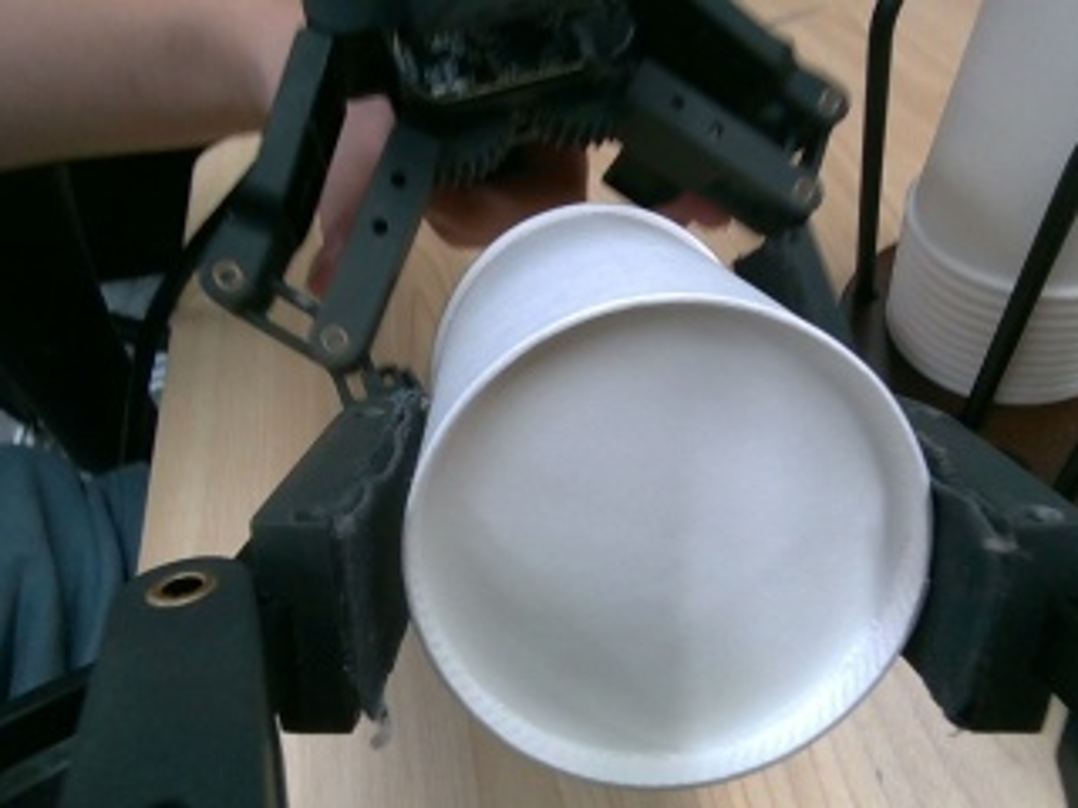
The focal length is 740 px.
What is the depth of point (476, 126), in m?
0.144
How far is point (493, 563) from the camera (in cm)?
7.8
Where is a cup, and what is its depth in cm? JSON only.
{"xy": [672, 557], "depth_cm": 7.8}
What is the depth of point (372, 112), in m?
0.164
